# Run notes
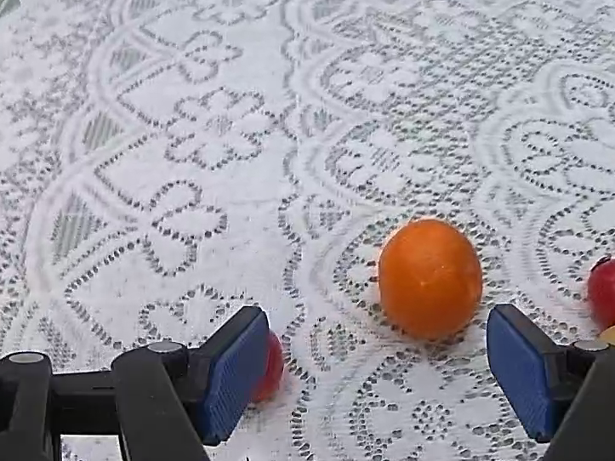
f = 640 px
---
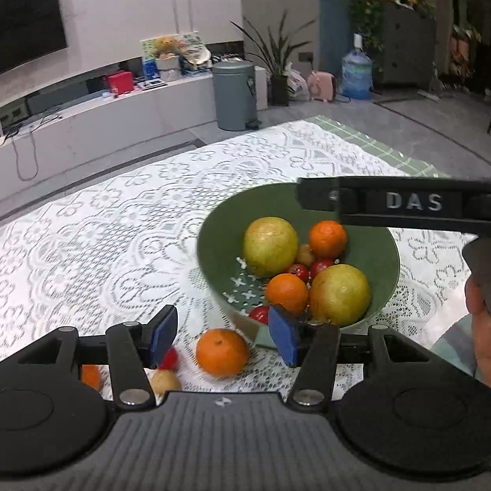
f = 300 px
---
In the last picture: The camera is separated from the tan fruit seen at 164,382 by 0.238 m.
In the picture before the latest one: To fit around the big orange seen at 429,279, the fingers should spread 0.042 m.
